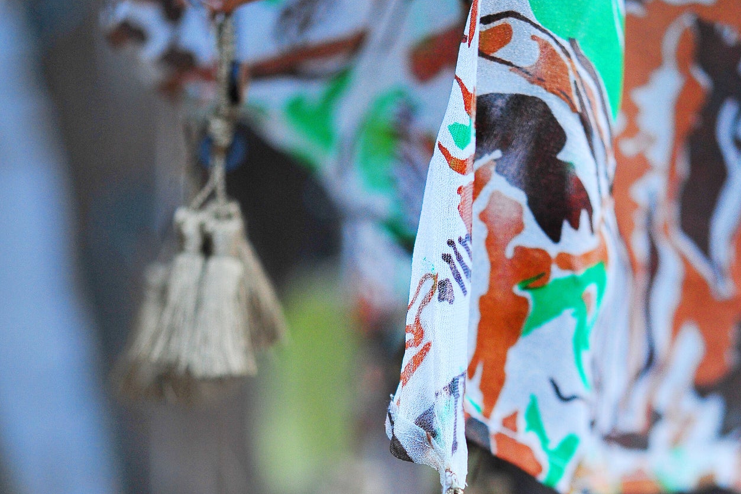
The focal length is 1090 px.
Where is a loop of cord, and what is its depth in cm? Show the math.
Position in the image: (223, 108)
Edge pixels: (217, 202), (226, 15)
Apparent size = √((226 − 217)² + (202 − 15)²) = 187 px
Actual size ≈ 5.0 cm
Depth = focal length × actual size / apparent size = 1090 × 5.0 / 187 = 29.1 cm
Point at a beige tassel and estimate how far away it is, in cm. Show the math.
Position in the image: (204, 283)
Edge pixels: (189, 401), (230, 18)
Apparent size = √((230 − 189)² + (401 − 18)²) = 385 px
Actual size ≈ 10.1 cm
Depth = focal length × actual size / apparent size = 1090 × 10.1 / 385 = 28.6 cm
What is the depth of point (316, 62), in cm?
34.1
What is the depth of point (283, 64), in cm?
34.2
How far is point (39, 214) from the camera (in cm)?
41.1
